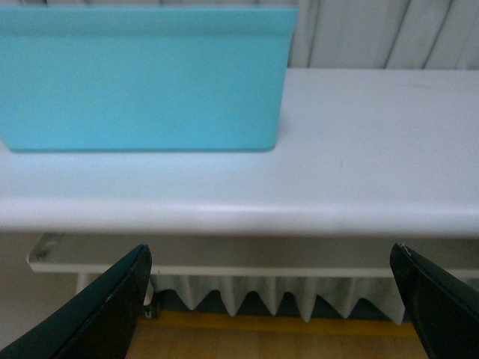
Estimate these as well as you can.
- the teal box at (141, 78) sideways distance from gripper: left 8.9 cm
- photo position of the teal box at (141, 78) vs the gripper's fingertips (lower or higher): higher
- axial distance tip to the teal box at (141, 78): 17.8 cm
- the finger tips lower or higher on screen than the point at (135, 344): higher
